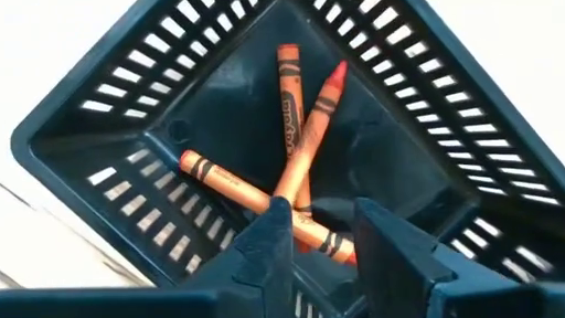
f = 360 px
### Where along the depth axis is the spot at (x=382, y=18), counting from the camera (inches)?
4.4 in

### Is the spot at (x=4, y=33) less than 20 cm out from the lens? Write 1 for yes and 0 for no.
1

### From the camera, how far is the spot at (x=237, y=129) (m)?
0.153 m

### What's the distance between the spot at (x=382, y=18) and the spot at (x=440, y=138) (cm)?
5.9 cm

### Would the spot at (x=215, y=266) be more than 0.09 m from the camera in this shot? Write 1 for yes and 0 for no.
0

